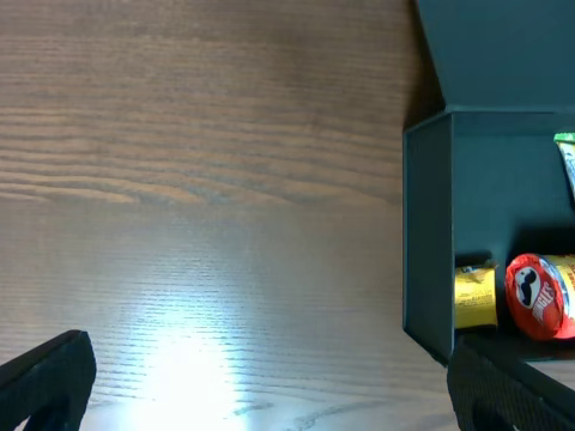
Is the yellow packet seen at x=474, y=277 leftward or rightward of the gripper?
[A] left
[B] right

B

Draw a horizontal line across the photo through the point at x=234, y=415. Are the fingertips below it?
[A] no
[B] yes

A

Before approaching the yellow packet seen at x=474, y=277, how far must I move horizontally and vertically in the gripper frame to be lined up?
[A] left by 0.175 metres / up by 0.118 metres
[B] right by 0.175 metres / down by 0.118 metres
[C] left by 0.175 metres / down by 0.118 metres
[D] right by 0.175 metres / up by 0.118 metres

B

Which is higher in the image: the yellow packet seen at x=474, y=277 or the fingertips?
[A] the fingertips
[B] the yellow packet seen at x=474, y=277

B

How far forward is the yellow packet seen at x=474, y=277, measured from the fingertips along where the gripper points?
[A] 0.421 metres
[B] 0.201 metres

B

